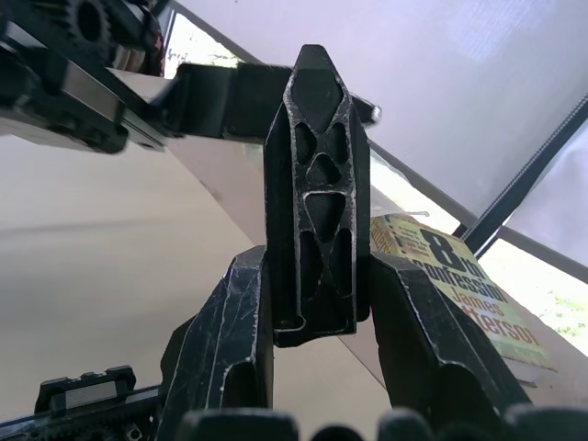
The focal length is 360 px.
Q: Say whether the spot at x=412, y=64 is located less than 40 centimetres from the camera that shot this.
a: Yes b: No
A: b: No
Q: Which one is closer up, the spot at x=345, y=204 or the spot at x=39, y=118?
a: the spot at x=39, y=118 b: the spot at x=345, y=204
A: b: the spot at x=345, y=204
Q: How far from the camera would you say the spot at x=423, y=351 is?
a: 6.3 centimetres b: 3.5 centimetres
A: a: 6.3 centimetres
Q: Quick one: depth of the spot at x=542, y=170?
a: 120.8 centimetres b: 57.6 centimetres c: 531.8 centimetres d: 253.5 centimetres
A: b: 57.6 centimetres
